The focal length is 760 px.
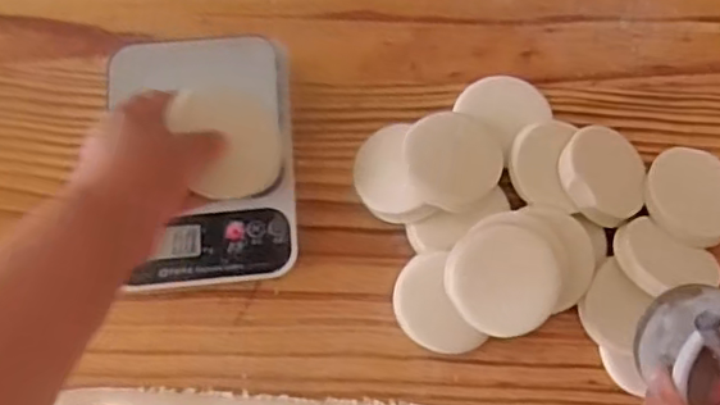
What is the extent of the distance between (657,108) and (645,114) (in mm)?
12

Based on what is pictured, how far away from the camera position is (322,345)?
559 mm

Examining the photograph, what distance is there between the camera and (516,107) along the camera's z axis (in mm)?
552

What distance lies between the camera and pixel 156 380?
1.840ft

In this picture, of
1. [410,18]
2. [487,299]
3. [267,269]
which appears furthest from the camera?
[410,18]

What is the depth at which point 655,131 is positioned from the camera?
1.868 ft

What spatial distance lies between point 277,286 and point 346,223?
0.068m

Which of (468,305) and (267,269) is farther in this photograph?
(267,269)

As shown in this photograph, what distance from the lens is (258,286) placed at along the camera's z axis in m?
0.568

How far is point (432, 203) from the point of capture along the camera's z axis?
535 mm

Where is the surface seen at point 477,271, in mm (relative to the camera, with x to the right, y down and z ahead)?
(78, 46, 501)

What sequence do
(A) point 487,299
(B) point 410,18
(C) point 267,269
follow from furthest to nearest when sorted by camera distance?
(B) point 410,18
(C) point 267,269
(A) point 487,299

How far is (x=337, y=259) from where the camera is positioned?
570mm

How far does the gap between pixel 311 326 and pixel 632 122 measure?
0.289 meters

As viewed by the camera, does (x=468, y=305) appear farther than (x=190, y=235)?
No

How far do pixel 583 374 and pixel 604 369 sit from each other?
0.015 meters

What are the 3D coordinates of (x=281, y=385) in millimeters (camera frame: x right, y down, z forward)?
(-55, 130, 552)

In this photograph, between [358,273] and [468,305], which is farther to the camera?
[358,273]

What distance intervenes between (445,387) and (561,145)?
0.193 meters

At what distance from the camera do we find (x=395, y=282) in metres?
0.557

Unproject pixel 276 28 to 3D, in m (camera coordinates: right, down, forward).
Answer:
(-0.065, -0.138, 0.614)

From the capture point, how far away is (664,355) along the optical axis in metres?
0.416

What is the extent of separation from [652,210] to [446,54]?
0.200 meters
